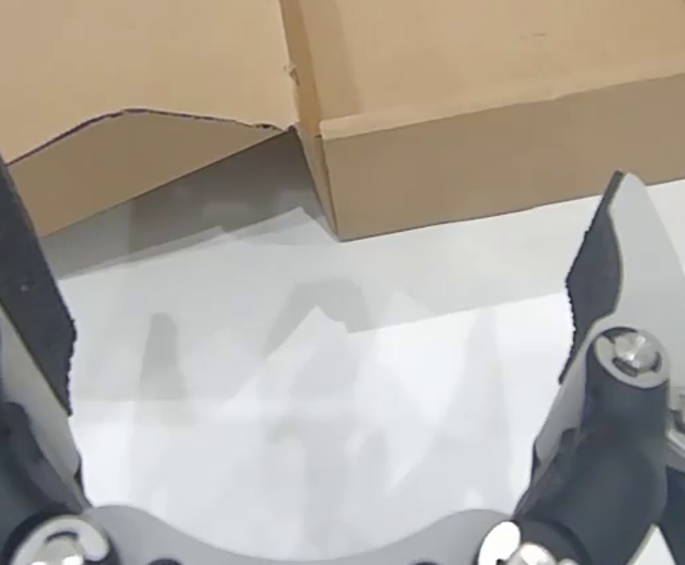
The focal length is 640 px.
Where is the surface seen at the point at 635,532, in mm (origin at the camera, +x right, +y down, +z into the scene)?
(31, 26, 77)

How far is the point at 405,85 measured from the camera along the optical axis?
0.944 ft

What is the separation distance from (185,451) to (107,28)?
17.2cm

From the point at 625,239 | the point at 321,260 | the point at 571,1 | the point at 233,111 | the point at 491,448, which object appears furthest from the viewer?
the point at 571,1

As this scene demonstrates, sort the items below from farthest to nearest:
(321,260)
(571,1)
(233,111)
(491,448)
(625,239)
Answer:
(571,1) → (321,260) → (491,448) → (233,111) → (625,239)

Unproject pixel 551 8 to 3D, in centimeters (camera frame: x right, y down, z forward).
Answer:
(10.1, -12.9, 29.7)

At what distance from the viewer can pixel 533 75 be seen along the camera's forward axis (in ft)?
0.929

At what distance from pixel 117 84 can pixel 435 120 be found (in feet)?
0.400

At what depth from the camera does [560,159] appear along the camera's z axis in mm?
225

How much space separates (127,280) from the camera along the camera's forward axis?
255 mm

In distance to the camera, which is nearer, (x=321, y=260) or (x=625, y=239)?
(x=625, y=239)

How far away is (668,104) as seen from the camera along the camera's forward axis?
20.7cm

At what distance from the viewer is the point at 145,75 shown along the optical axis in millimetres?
224

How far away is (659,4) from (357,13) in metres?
0.140

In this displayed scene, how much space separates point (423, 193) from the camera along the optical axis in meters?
0.230

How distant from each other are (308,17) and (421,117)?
5.90 inches

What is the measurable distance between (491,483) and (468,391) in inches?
1.12

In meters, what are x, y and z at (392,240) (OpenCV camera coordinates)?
(0.019, -0.016, 0.254)

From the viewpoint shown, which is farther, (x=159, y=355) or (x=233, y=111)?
(x=159, y=355)

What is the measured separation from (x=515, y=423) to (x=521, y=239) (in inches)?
2.64

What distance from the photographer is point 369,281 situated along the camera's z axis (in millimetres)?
248

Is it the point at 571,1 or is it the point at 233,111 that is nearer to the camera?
the point at 233,111

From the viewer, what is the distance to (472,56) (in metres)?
0.290
